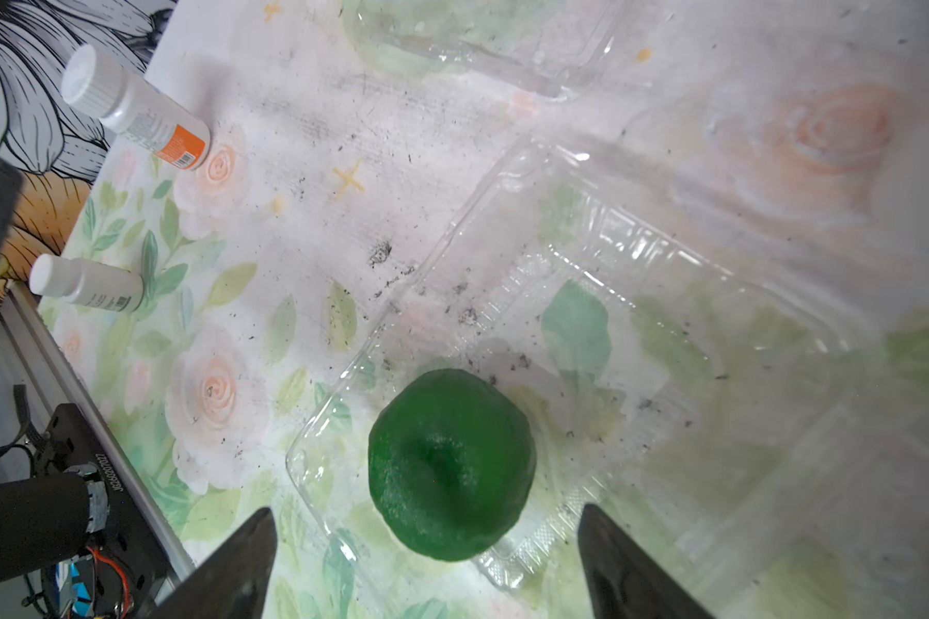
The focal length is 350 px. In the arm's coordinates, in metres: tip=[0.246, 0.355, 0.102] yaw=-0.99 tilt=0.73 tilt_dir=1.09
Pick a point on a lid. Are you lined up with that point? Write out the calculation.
Lid: pixel (91, 88)
Spot straight below the gripper: (464, 487)
Gap right in the picture: about -0.240 m
Gap up in the picture: about 0.210 m
Picture right, in the arm's axes = (cos(yaw), sin(yaw)) = (cos(-0.99), sin(-0.99)) = (0.549, -0.836)
Picture up, in the arm's axes = (-sin(yaw), cos(yaw)) = (0.836, 0.549)
Move = gap right * picture right + gap up * picture up = -0.240 * (0.549, -0.836) + 0.210 * (0.836, 0.549) = (0.044, 0.316) m
Target = tip + move = (0.246, 0.355) + (0.044, 0.316) = (0.290, 0.671) m
Distance to move = sqrt(0.044^2 + 0.316^2) = 0.319 m
Lined up (within 0.02 m)? 0.319 >= 0.02, so no
